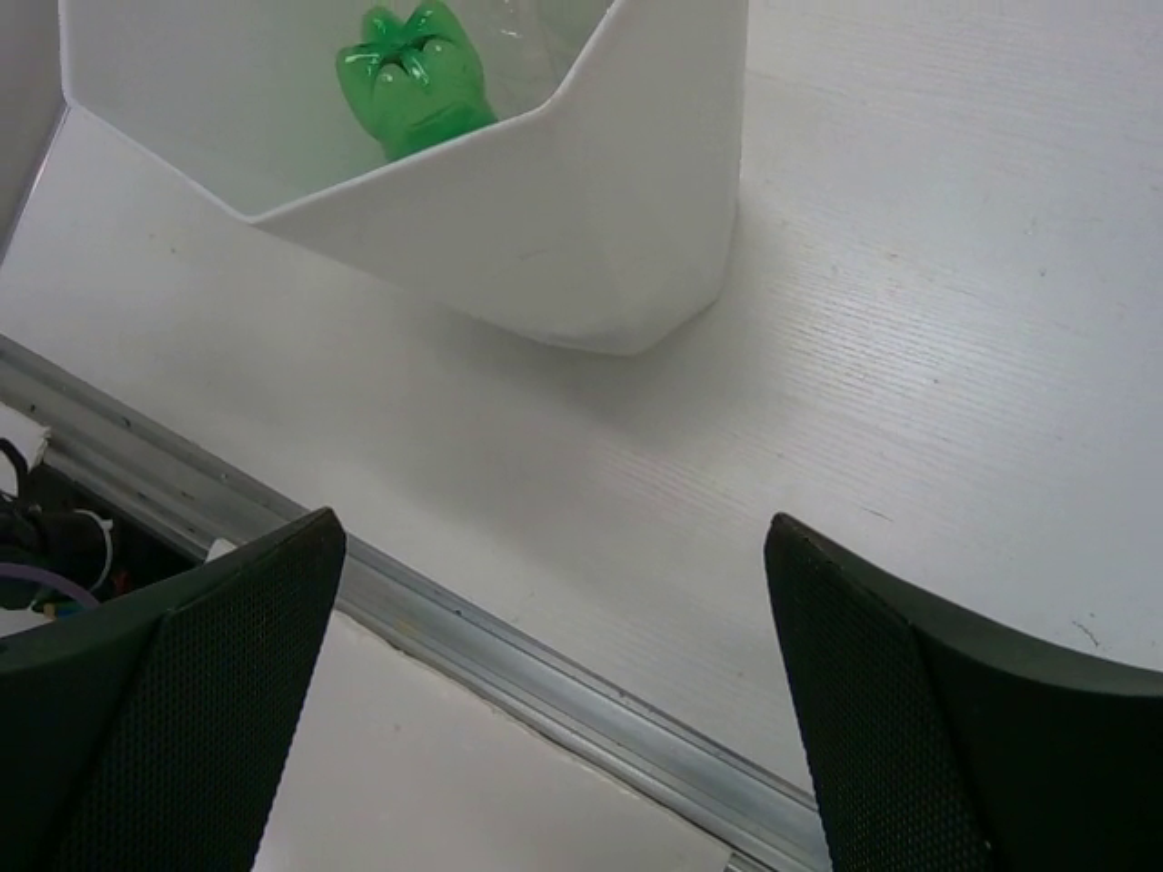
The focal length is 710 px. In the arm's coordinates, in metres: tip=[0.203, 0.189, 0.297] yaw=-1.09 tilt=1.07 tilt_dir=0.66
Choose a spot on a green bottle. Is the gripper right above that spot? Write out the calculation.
Green bottle: at (413, 77)
Spot straight below the gripper: (723, 545)
Offset right in the picture ≈ -0.102 m
Offset up in the picture ≈ 0.193 m
Picture right, in the arm's axes = (cos(yaw), sin(yaw)) = (cos(-1.09), sin(-1.09)) = (0.462, -0.887)
Picture up, in the arm's axes = (-sin(yaw), cos(yaw)) = (0.887, 0.462)
Move = offset right × picture right + offset up × picture up = -0.102 × (0.462, -0.887) + 0.193 × (0.887, 0.462) = (0.124, 0.180) m
Goal = tip + move = (0.203, 0.189) + (0.124, 0.180) = (0.327, 0.369) m
Length of the move = √(0.124² + 0.180²) = 0.219 m
Lined up (within 0.02 m)? 0.219 ≥ 0.02, so no
